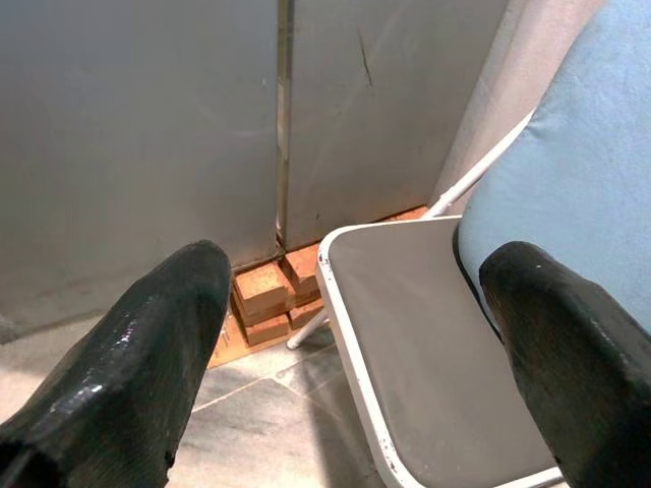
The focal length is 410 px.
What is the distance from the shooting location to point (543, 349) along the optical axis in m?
0.078

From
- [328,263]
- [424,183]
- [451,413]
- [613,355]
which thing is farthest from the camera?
[424,183]

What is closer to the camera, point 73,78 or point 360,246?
point 73,78

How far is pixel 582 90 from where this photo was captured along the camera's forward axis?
0.441 m

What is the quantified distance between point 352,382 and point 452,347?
12.4cm

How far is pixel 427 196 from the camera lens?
0.934m

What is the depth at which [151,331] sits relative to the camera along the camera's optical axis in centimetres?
6.4

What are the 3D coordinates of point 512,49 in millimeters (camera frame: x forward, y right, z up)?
(698, 323, 328)

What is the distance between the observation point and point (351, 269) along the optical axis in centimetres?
54.3

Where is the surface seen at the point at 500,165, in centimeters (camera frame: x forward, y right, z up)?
(51.9, 22.5, 9.5)

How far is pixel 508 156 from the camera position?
20.19 inches

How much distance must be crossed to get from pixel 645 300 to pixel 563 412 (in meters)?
0.381

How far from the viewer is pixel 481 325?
0.498 meters

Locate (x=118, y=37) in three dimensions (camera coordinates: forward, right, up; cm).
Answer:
(42.6, -21.6, 21.3)

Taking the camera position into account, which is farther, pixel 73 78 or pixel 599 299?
pixel 73 78

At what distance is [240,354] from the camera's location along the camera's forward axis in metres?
0.858

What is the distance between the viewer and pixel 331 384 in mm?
832

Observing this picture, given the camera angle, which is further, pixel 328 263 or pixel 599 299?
pixel 328 263

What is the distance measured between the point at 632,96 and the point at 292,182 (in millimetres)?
467

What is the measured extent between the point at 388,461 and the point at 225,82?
0.467 metres

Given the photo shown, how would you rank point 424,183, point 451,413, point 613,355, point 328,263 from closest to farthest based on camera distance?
point 613,355
point 451,413
point 328,263
point 424,183

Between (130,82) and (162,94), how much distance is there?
0.036 m

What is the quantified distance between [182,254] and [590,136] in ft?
1.551
